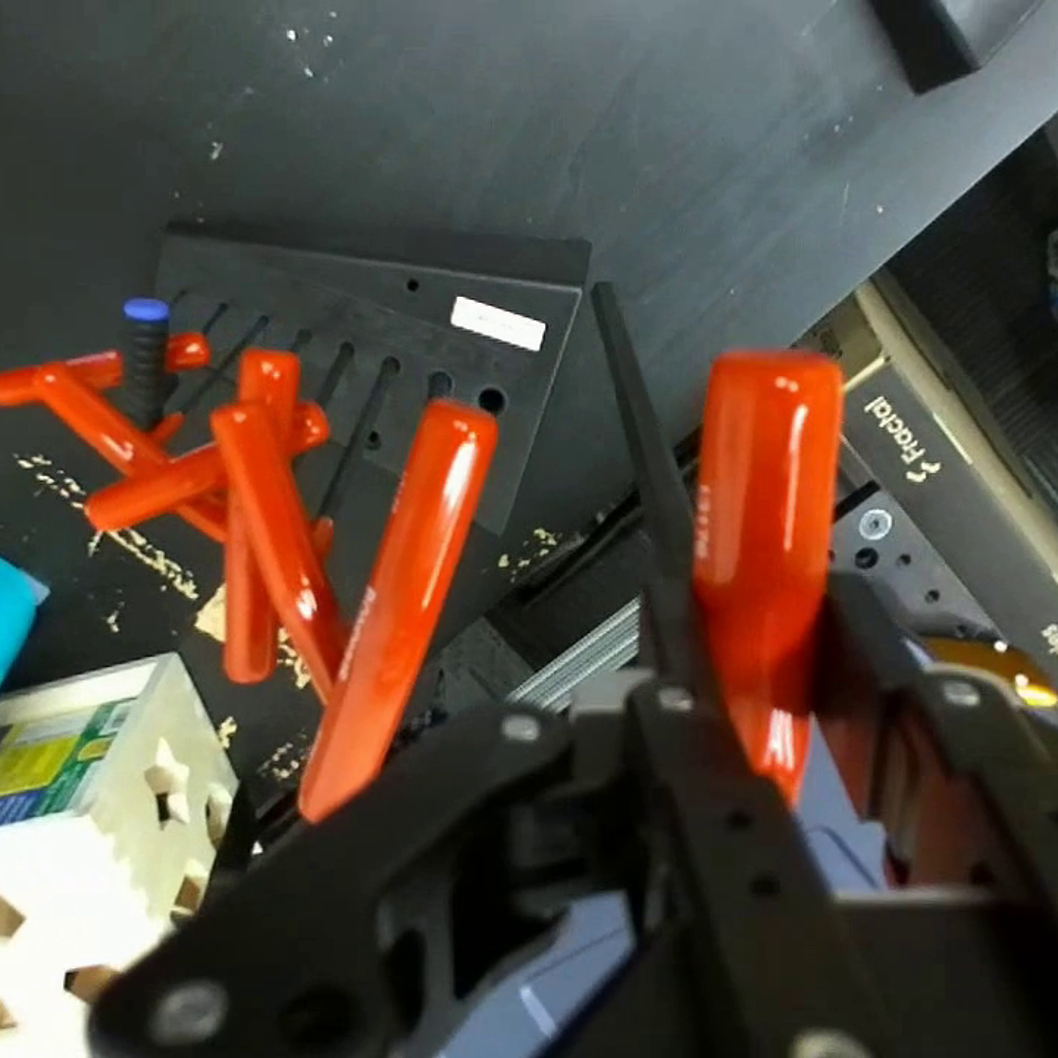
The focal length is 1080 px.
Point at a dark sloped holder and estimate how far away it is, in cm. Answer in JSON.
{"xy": [523, 272], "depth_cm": 52.3}
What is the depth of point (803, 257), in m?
0.527
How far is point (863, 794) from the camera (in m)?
0.143
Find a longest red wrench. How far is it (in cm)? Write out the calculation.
Position in the image: (769, 454)
Opposite edges: (693, 568), (826, 579)
Size in pixels = √((826 - 693)² + (579 - 568)²) = 133 px
Actual size ≈ 2.0 cm
Distance = focal length × actual size / size in pixels = 1080 × 2.0 / 133 = 16.2 cm
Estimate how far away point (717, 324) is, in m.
0.540
